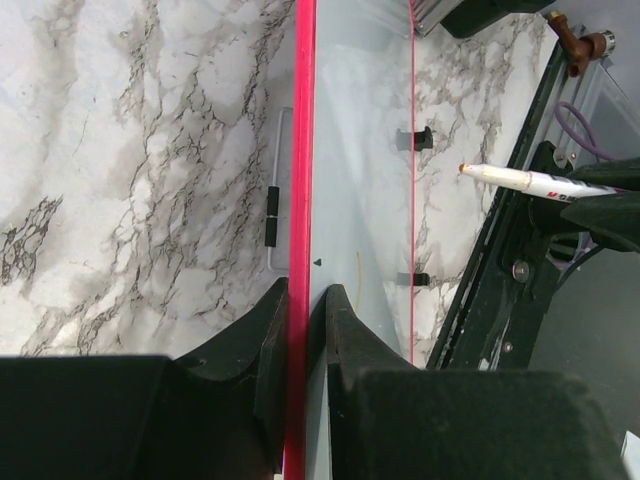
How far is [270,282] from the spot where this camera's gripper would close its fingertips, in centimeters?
21.1

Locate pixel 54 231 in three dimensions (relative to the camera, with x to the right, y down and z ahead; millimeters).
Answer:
(-196, -10, 284)

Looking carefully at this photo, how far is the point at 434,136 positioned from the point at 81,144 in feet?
1.165

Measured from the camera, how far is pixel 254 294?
0.348 meters

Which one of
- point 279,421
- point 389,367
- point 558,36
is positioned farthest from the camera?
point 558,36

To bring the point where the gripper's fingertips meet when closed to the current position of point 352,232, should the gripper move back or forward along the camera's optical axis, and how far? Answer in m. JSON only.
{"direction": "forward", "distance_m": 0.031}

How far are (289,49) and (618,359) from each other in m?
0.642

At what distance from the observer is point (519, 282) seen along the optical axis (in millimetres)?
499

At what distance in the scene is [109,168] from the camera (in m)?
0.302

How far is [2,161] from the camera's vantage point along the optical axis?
272 millimetres

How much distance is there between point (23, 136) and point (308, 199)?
0.269m

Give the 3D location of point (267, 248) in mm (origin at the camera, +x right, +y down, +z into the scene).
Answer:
(-50, 3, 355)

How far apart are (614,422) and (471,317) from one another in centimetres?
32.9

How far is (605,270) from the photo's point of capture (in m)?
0.586

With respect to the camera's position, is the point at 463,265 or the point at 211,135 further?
the point at 463,265

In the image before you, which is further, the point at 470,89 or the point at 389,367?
the point at 470,89

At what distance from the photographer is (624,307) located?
60.5cm

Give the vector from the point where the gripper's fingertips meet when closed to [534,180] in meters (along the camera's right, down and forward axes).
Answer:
(0.099, -0.047, 0.022)

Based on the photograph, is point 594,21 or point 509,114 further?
point 594,21

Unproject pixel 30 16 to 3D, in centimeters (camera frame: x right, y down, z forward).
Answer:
(-21.4, -16.7, 28.5)

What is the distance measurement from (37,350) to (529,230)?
0.535 meters

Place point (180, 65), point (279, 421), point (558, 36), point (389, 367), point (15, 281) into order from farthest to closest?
point (558, 36)
point (180, 65)
point (15, 281)
point (279, 421)
point (389, 367)

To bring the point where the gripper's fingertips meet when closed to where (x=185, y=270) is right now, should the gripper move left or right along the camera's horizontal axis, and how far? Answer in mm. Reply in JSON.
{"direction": "left", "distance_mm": 107}

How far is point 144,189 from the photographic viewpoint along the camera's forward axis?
1.025 feet

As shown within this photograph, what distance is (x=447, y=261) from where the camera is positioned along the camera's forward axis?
45.3 cm

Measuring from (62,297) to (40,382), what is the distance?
0.992 feet

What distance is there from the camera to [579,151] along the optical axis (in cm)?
57.6
